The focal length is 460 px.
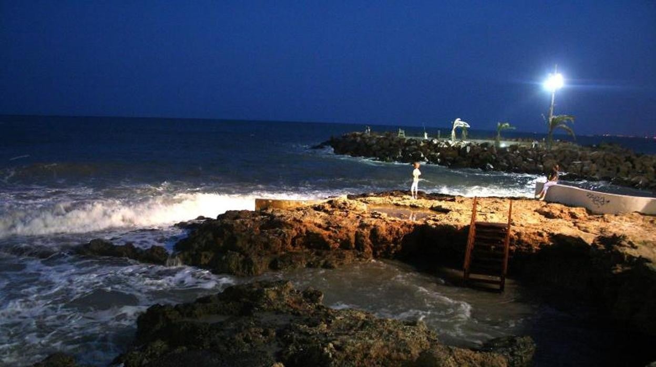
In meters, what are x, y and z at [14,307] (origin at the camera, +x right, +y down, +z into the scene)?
(-6.09, 2.41, 8.99)

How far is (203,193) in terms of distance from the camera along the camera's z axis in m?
22.4

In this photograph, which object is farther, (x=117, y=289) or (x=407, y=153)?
(x=407, y=153)

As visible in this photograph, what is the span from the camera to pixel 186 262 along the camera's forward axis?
11977 millimetres

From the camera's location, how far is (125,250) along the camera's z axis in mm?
12375

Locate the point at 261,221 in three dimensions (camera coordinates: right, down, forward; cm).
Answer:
(-191, 109, 1328)

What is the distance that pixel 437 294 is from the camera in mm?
10312

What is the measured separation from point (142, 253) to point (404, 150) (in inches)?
1326

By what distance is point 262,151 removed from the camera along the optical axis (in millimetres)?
51219

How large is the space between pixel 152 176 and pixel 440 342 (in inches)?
946

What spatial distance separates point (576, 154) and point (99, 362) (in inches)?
1533

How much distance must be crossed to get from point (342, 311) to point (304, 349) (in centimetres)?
142

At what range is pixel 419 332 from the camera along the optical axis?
6.73 m

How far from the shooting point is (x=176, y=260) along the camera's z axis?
11938mm

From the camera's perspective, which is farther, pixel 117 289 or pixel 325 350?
pixel 117 289

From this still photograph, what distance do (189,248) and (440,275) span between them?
6.59 m

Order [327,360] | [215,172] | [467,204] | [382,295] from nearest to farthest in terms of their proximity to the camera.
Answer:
[327,360] → [382,295] → [467,204] → [215,172]

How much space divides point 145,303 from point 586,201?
12783mm

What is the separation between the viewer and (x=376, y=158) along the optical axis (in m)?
44.8

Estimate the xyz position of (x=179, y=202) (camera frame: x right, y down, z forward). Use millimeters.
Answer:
(-6150, 773, 19188)

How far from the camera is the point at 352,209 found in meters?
14.1

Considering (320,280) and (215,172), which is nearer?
(320,280)

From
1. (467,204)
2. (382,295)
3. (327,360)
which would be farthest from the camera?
(467,204)
